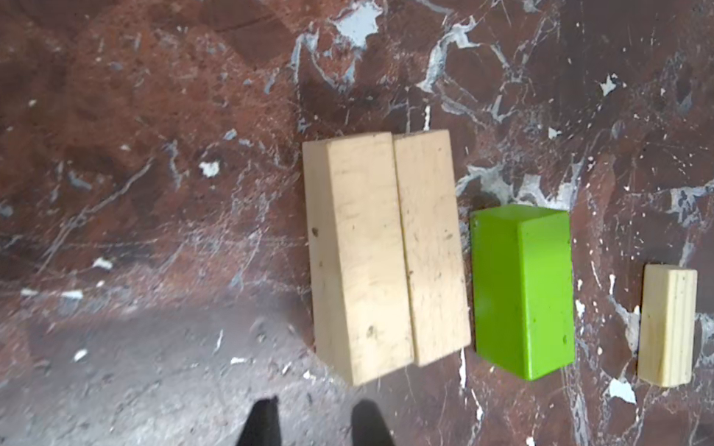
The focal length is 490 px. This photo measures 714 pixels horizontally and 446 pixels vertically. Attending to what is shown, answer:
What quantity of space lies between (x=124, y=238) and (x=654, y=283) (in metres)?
0.281

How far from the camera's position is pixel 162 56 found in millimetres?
150

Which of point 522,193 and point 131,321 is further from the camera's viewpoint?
point 522,193

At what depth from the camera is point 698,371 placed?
34.5 centimetres

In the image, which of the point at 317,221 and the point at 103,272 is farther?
the point at 317,221

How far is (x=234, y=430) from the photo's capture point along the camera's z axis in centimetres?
18.1

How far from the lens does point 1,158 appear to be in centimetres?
13.2

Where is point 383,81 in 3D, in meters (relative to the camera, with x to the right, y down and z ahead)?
(0.010, -0.053, 0.195)

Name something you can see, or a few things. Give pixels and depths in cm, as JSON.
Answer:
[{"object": "smaller pale bar", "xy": [667, 324], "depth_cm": 29.4}]

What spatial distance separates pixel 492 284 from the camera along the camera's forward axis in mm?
221

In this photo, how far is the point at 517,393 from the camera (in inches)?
10.10

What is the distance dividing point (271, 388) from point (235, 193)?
0.068 m

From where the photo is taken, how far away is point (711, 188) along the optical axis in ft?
1.100

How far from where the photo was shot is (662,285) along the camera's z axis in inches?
11.60

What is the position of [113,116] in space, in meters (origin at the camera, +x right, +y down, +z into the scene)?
(-0.075, -0.031, 0.145)

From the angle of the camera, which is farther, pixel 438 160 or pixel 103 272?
pixel 438 160

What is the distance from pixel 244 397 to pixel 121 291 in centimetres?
5.7

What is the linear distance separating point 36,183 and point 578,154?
243 mm
